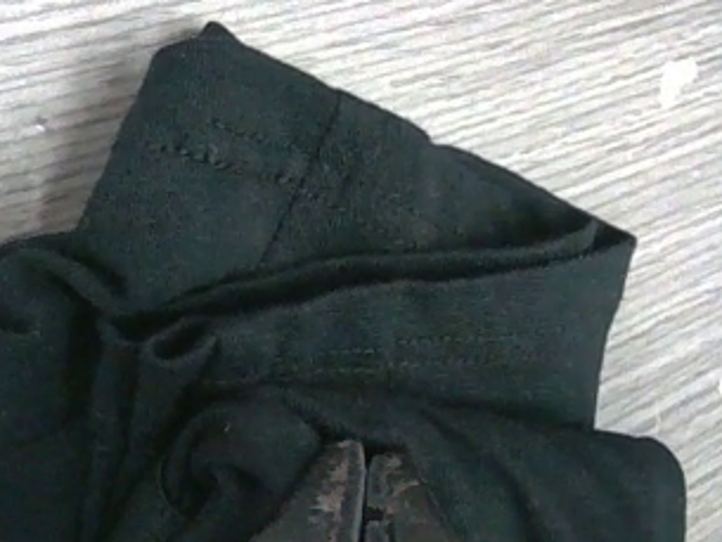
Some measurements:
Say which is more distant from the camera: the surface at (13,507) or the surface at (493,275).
surface at (493,275)

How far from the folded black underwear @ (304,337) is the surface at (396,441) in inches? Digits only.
0.8

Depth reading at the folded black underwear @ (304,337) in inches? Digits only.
5.7

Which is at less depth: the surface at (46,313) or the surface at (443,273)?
surface at (46,313)

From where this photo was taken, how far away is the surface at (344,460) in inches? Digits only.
5.5

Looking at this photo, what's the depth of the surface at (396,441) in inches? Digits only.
5.8

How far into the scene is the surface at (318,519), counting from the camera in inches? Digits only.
4.4

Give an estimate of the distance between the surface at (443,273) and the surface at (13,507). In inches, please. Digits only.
2.8

